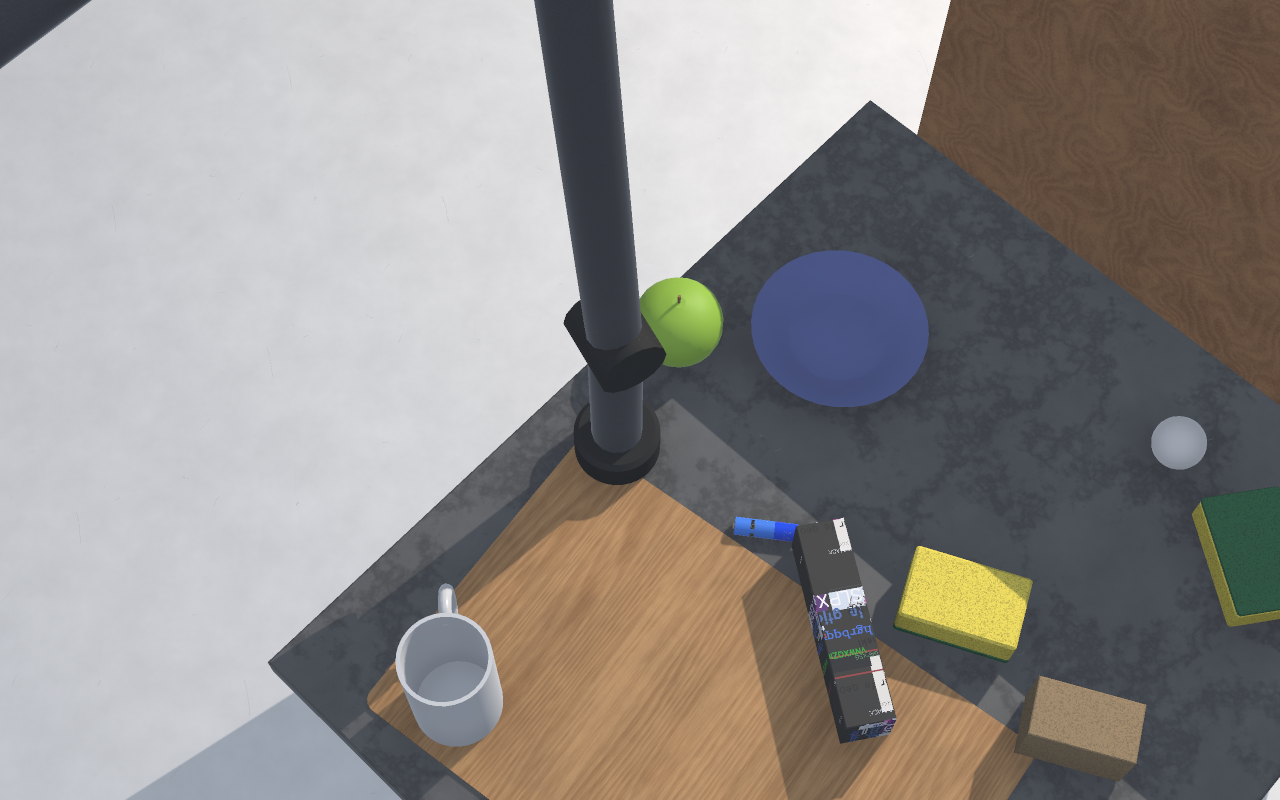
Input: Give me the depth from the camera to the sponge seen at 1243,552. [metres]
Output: 1.4 m
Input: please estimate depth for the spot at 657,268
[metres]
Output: 2.2 m
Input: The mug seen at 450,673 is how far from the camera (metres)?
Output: 1.4 m
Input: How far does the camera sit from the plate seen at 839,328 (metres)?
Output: 1.5 m
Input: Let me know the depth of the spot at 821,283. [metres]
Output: 1.5 m
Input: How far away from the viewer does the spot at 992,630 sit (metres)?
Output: 1.3 m
